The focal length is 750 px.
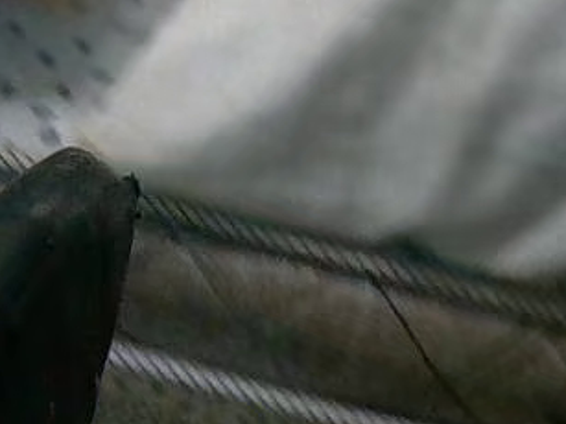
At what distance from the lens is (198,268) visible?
271 mm

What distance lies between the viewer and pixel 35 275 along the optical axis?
7.0 cm

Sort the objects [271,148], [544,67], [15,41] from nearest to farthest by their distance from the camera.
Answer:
[544,67]
[271,148]
[15,41]

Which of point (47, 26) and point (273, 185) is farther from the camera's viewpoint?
point (47, 26)

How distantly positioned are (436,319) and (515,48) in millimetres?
102

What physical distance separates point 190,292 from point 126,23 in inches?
4.89

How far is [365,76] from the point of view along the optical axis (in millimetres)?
235

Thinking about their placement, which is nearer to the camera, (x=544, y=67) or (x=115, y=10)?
(x=544, y=67)

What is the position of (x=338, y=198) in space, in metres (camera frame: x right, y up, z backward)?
(0.018, 0.005, -0.247)

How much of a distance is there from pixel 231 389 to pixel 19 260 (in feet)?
0.797

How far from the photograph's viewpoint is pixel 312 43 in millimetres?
241

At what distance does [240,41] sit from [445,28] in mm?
71

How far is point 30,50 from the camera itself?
11.82 inches

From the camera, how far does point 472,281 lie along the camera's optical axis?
261 mm

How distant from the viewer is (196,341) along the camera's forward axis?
0.289 meters

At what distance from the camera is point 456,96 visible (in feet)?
0.750

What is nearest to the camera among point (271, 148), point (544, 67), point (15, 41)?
point (544, 67)

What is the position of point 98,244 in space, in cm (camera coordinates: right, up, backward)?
(-2.1, -0.3, -8.6)

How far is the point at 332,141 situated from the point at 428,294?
6.7cm

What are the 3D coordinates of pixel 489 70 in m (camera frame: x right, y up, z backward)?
(0.062, 0.043, -0.222)

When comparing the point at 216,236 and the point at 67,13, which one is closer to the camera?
the point at 216,236

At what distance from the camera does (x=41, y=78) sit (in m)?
0.293

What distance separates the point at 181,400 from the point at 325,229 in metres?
0.112
